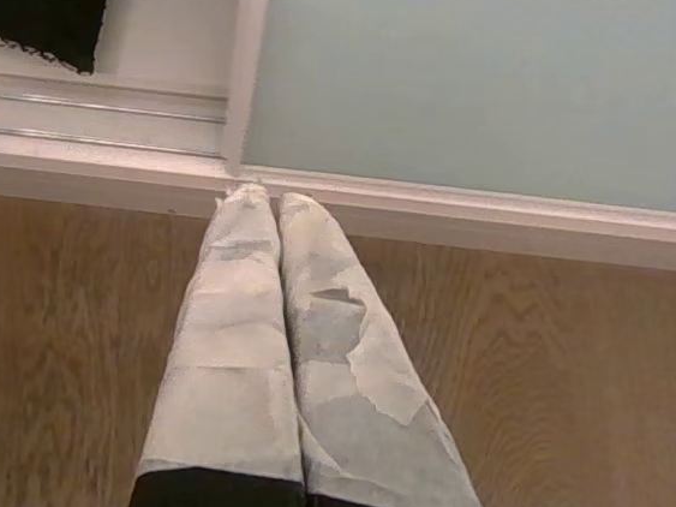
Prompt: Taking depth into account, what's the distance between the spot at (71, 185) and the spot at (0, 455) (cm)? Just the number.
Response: 26.7

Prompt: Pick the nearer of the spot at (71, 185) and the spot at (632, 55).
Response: spot at (632, 55)

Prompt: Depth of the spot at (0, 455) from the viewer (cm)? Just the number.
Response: 64.0

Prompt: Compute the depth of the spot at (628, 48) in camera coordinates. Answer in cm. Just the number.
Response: 60.4

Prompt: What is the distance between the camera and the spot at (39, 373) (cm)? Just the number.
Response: 67.9

